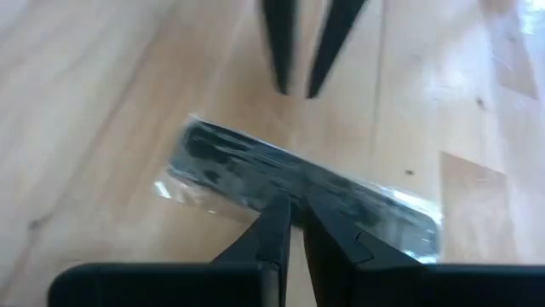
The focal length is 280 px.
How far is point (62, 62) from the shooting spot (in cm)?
11.9

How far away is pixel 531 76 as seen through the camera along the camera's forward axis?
0.211 metres

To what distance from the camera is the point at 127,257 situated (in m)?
0.098

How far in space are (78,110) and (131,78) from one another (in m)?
0.026

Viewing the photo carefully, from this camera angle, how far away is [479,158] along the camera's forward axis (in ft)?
0.534

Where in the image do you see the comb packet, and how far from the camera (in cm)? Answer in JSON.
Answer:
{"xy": [255, 192], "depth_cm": 11.8}

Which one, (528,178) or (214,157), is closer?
(214,157)

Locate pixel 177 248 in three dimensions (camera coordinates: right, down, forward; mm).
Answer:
(-36, 35, 103)

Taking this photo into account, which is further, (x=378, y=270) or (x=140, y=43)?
(x=140, y=43)

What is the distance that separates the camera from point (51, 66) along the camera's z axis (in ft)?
0.384

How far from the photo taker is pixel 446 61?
7.49 inches

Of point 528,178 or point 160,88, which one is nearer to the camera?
point 160,88

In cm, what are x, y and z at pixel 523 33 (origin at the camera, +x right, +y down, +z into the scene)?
(21.2, -10.4, 23.3)

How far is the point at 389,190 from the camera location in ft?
0.451

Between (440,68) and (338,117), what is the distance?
9.6 cm

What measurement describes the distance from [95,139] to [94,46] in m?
0.047

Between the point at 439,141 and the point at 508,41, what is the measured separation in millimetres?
142

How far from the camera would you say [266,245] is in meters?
0.065
